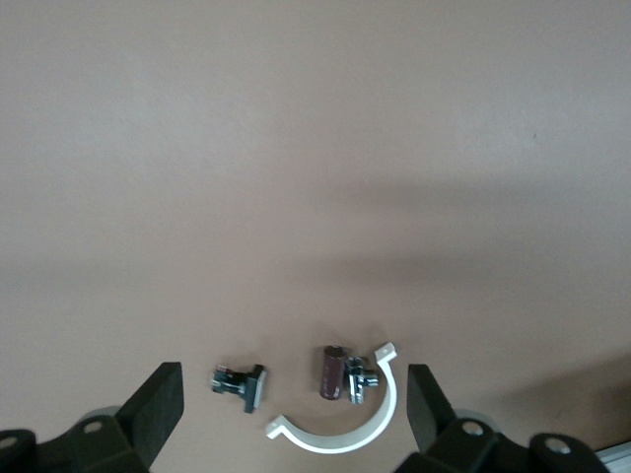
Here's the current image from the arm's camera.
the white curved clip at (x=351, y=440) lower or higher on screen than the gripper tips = lower
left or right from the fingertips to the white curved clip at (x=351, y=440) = right
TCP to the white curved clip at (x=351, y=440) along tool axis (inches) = 12.6
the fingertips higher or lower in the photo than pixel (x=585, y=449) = higher
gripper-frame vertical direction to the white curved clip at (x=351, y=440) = down
